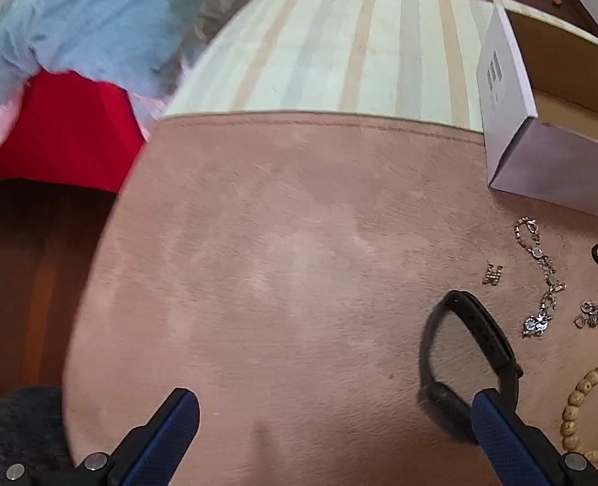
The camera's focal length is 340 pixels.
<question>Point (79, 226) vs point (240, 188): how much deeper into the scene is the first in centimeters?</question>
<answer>Roughly 59.1 centimeters</answer>
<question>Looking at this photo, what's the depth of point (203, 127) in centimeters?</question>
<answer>Roughly 23.8 centimeters</answer>
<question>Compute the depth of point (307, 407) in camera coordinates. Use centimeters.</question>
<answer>Roughly 15.6 centimeters</answer>
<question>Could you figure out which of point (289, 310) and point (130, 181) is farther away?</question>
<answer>Point (130, 181)</answer>
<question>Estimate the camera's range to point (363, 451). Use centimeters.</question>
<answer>Roughly 14.3 centimeters</answer>
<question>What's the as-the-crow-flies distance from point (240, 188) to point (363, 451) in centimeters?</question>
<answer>Roughly 17.0 centimeters</answer>
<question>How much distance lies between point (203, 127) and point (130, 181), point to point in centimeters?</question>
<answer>Roughly 6.9 centimeters</answer>
